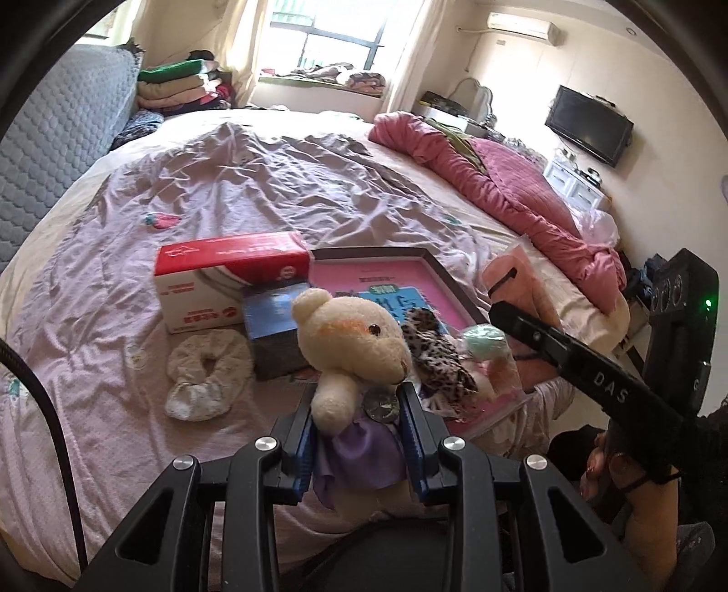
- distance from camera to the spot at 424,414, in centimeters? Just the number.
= 9.5
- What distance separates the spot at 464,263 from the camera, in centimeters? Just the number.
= 51.0
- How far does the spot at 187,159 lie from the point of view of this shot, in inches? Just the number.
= 19.4
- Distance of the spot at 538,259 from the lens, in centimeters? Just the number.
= 68.8
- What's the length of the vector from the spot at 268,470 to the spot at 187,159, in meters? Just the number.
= 0.716
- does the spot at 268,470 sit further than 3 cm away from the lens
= yep
